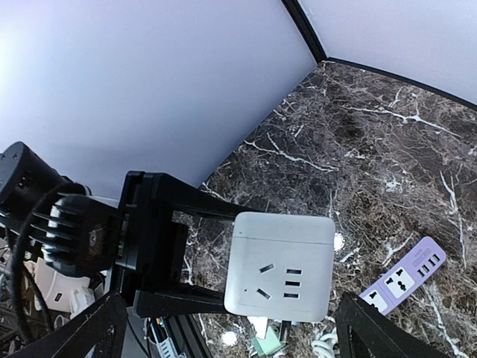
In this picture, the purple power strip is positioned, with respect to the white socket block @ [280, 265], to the right.
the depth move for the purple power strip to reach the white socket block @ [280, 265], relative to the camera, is closer
